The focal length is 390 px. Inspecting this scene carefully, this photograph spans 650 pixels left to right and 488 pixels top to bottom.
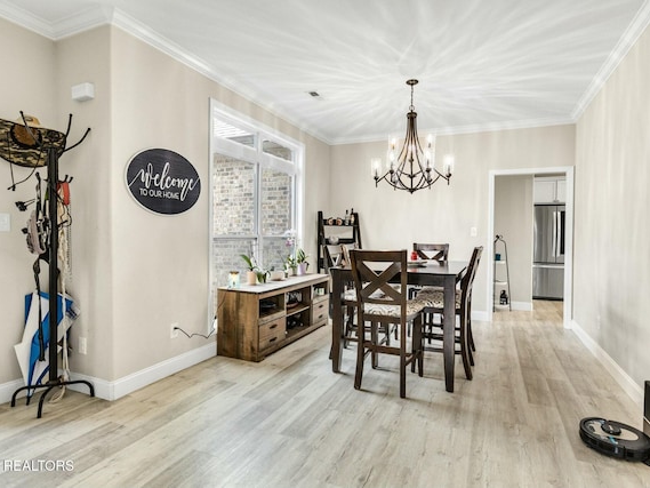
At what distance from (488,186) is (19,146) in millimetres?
4970

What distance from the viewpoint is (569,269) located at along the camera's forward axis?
4.79 meters

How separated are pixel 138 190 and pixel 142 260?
20.4 inches

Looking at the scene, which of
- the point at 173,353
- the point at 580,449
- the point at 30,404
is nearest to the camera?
the point at 580,449

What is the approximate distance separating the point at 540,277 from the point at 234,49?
244 inches

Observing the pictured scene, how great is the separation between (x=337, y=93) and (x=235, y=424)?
323 centimetres

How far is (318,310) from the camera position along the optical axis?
15.5 ft

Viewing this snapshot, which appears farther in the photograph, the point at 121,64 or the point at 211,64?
the point at 211,64

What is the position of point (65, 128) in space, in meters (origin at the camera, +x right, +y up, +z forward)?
(-1.92, 0.85, 2.93)

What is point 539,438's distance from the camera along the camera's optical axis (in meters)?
2.17

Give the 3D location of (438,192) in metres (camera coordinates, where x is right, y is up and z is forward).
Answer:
(1.61, 0.73, 5.47)

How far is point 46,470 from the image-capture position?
192 centimetres

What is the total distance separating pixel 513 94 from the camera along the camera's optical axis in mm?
4016

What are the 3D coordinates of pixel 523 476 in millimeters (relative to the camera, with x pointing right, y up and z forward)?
(955, -1114, 1841)

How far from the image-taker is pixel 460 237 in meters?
5.34

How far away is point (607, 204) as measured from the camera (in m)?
3.44

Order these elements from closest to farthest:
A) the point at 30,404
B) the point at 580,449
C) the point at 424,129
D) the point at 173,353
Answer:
the point at 580,449
the point at 30,404
the point at 173,353
the point at 424,129

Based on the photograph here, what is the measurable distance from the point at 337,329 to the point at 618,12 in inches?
117

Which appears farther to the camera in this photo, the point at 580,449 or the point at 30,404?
the point at 30,404

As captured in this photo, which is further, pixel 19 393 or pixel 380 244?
pixel 380 244

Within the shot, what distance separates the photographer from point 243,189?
429 centimetres

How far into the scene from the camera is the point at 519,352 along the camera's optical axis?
377 cm

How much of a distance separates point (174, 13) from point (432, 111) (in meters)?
3.04
